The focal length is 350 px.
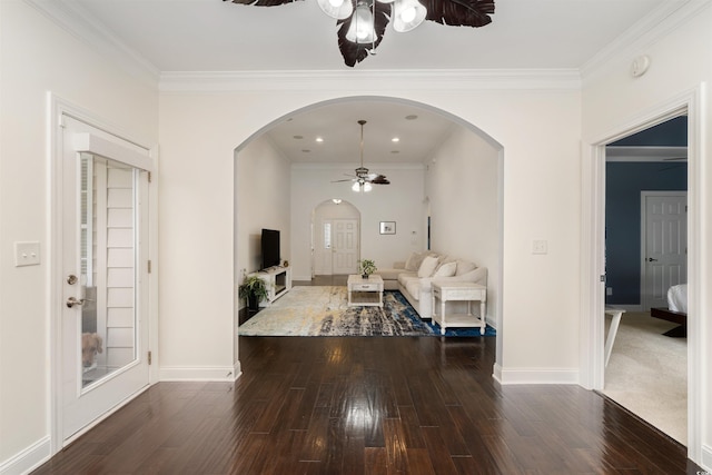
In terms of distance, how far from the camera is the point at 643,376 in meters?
3.29

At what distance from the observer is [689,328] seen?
6.98 feet

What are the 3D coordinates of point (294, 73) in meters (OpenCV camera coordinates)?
(-0.55, -1.47, 3.15)

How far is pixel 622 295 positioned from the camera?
20.8 feet

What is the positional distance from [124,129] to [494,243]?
14.6 ft

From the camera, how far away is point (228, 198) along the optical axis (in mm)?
3201

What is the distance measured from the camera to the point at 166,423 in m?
2.49

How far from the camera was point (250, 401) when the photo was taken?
110 inches

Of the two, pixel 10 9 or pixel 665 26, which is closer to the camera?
pixel 10 9

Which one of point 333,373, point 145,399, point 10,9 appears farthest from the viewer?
point 333,373

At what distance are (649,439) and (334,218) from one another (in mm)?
10419

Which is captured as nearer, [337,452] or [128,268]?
[337,452]

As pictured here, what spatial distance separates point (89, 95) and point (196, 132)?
2.87 feet

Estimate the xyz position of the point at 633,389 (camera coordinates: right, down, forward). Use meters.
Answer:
(2.37, 1.30, 3.00)

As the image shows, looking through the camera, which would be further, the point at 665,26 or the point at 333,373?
the point at 333,373

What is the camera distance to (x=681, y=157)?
19.5ft

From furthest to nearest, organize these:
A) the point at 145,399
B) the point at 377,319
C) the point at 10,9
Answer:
the point at 377,319
the point at 145,399
the point at 10,9

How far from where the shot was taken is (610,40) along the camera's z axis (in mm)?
2639

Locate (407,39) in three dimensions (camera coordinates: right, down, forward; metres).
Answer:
(0.39, -1.48, 2.62)

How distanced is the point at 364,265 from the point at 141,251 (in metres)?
4.26

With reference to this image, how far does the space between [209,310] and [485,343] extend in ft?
10.4

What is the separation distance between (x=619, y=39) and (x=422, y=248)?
7.49m

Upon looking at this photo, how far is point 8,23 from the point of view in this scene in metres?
1.86
